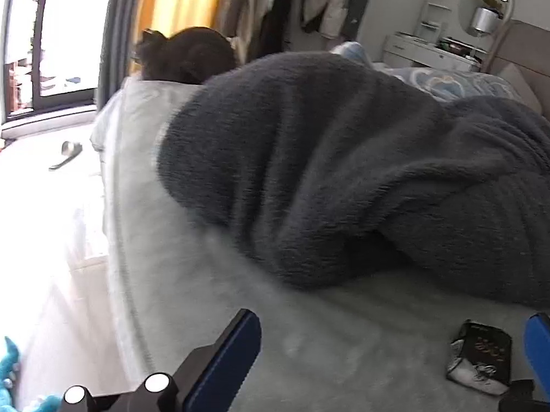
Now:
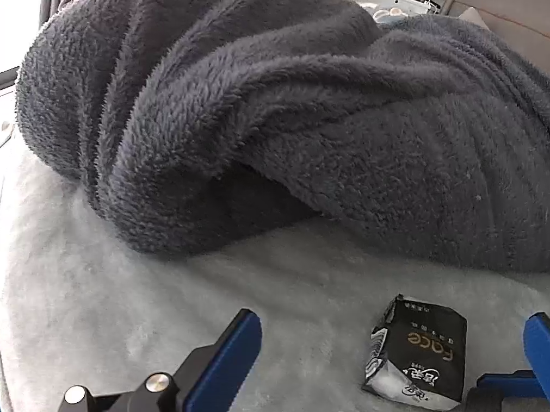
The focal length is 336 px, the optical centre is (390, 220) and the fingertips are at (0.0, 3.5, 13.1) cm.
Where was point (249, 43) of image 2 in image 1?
[379, 146]
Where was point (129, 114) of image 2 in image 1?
[296, 188]
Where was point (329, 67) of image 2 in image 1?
[434, 170]
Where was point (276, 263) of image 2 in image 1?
[380, 296]
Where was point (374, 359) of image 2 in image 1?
[455, 358]
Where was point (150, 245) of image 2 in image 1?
[302, 279]
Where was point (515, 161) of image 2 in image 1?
[548, 225]
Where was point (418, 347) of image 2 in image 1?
[481, 352]
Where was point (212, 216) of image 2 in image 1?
[344, 262]
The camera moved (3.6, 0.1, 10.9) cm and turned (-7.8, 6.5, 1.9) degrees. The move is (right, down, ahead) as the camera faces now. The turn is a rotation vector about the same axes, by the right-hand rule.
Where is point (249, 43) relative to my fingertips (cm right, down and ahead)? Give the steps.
In image 1: (379, 146)
Lens distortion: too large to triangulate
Depth ≈ 15.9 cm
Right of the camera ≈ -8.0 cm
Down from the camera ≈ -10.1 cm
Offset = (right, down, depth) - fingertips = (-8.0, -10.1, 15.9) - (0.0, 3.5, 13.1) = (-8.0, -13.6, 2.8) cm
Is that point where the fingertips would close? no
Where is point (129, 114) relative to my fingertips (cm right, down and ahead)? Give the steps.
In image 1: (296, 188)
Lens distortion: too large to triangulate
Depth ≈ 13.7 cm
Right of the camera ≈ -14.5 cm
Down from the camera ≈ -5.9 cm
Offset = (right, down, depth) - fingertips = (-14.5, -5.9, 13.7) - (0.0, 3.5, 13.1) = (-14.5, -9.4, 0.6) cm
Is that point where the fingertips would close? no
